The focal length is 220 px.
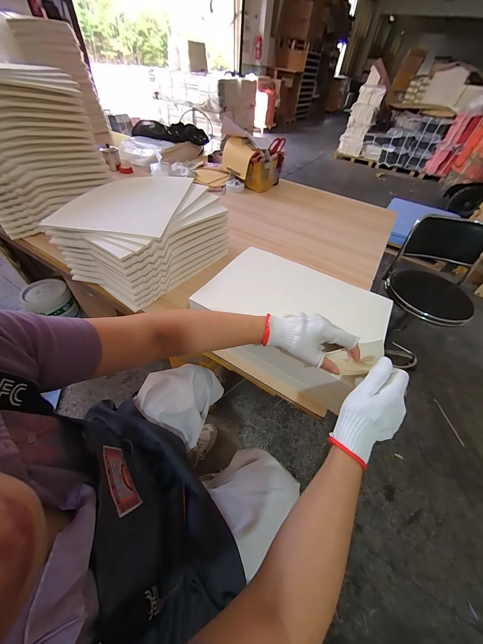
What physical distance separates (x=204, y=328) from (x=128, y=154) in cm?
151.7

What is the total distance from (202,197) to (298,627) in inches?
33.73

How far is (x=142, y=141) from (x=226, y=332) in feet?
5.249

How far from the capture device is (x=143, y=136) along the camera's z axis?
1383mm

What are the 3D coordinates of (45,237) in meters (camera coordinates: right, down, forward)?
(-0.725, -0.312, 0.827)

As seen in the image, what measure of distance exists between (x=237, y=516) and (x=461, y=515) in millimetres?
1713

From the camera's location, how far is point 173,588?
1.211ft

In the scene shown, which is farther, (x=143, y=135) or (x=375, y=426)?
(x=143, y=135)

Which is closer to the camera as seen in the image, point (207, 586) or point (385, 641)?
point (207, 586)

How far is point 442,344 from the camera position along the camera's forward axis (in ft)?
6.894

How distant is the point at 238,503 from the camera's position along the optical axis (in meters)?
0.474

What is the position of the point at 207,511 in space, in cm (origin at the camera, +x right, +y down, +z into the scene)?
(-6.5, 35.7, 42.2)

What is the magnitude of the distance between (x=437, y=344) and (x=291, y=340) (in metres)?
2.470

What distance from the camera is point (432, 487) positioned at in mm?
1410

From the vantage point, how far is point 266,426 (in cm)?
133.6

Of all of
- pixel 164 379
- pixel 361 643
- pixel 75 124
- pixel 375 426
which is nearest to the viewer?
pixel 375 426

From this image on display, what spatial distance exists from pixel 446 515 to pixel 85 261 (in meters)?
2.194

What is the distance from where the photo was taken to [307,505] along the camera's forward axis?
291 mm

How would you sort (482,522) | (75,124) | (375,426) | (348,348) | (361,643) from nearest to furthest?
(375,426) < (348,348) < (75,124) < (361,643) < (482,522)

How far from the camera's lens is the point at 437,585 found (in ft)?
3.821

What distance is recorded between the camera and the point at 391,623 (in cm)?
107.2

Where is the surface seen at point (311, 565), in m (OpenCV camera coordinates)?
(0.077, 0.269, 0.247)

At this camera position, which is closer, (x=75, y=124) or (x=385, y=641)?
(x=75, y=124)
